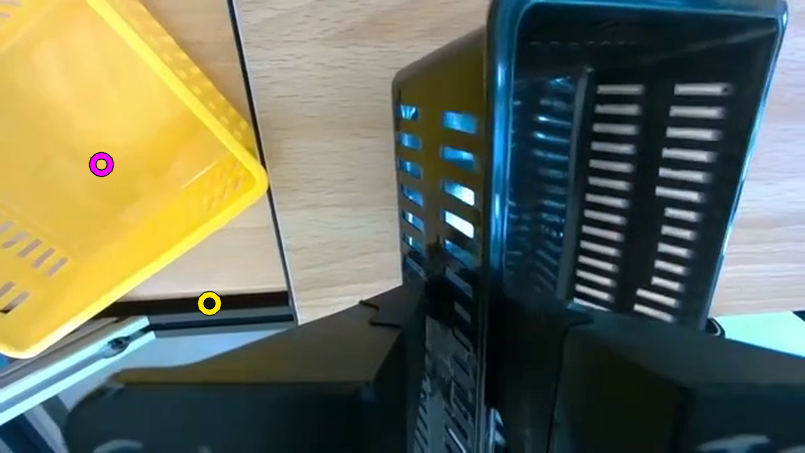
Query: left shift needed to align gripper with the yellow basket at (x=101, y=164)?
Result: yes
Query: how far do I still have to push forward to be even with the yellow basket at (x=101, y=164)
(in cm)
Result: 10.3 centimeters
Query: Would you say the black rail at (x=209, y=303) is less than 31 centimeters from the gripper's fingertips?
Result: yes
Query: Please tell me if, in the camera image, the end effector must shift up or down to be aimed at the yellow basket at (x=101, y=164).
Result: up
